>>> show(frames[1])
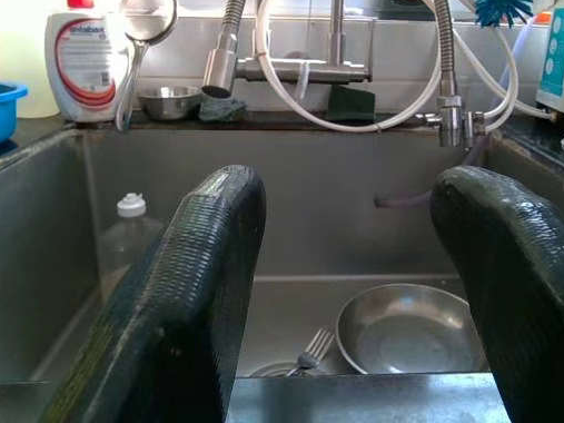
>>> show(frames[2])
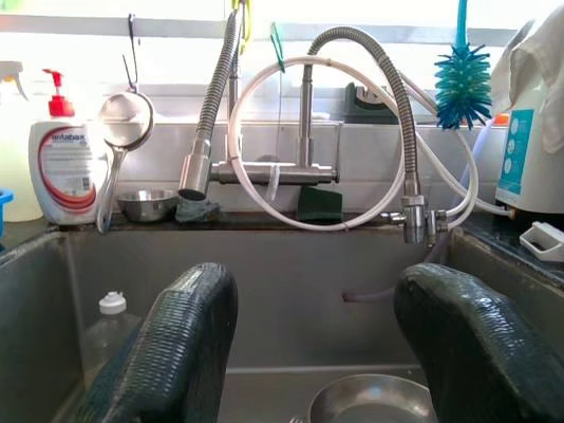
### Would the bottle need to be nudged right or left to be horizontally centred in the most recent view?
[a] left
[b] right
b

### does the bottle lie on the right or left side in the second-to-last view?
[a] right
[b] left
b

